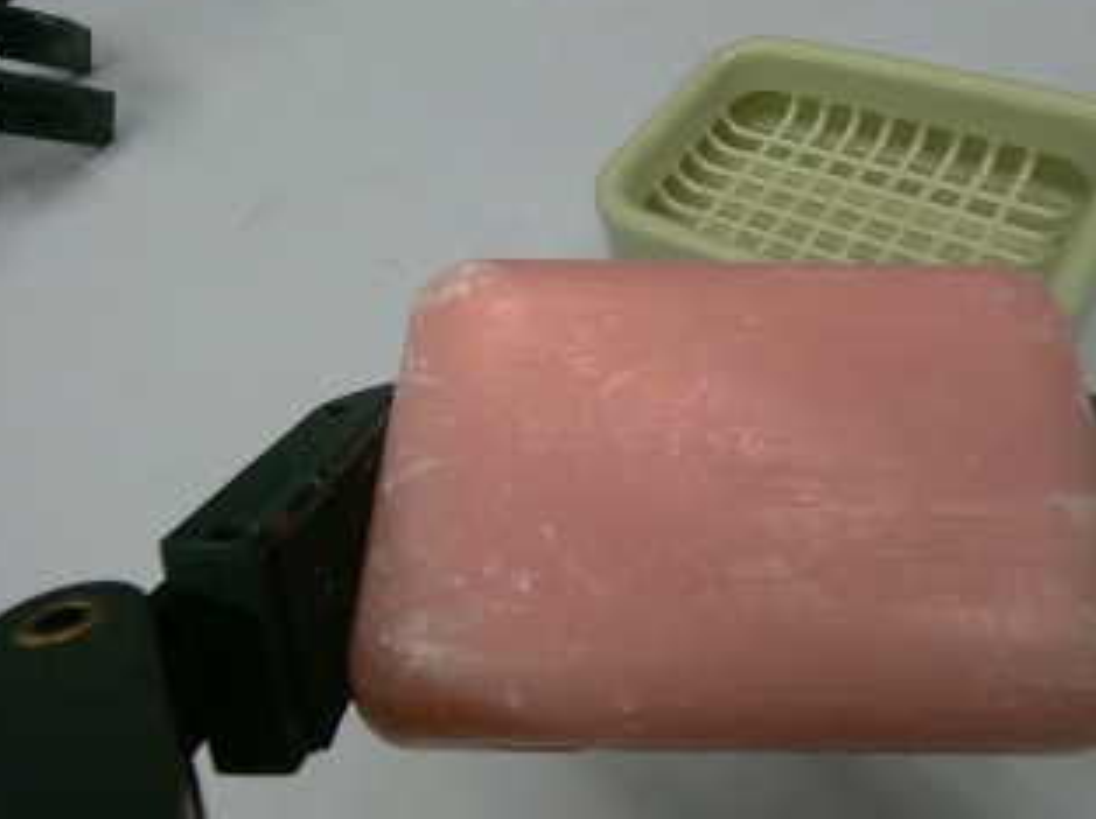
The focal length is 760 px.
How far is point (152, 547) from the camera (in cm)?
20.2
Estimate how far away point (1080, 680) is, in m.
0.065
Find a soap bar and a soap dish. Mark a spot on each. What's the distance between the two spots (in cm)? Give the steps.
Soap bar: pixel (751, 533), depth ≈ 7.1 cm
Soap dish: pixel (817, 155), depth ≈ 21.5 cm
Difference across the image ≈ 9.0 cm
Depth difference = 21.5 − 7.1 = 14.4 cm
Total distance = √(difference across the image² + depth difference²) = √(9.0² + 14.4²) = 17.0 cm
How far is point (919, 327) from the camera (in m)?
0.083
